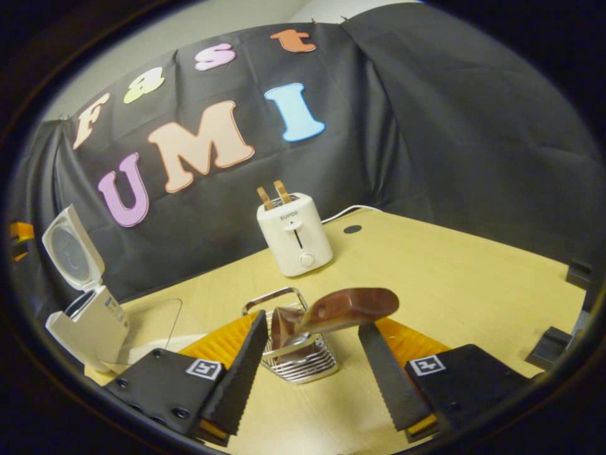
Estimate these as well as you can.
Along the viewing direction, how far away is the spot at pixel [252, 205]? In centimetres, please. The camera is 69.9 centimetres from the spot at pixel [252, 205].
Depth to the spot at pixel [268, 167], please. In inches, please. Its depth is about 27.0 inches.
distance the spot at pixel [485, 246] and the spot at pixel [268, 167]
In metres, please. Looks like 0.688 metres.
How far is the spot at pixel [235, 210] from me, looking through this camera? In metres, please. Estimated at 0.689 metres.
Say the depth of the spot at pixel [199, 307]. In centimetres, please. Depth: 39.4 centimetres.
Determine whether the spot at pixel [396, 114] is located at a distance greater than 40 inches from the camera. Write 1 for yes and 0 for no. 0
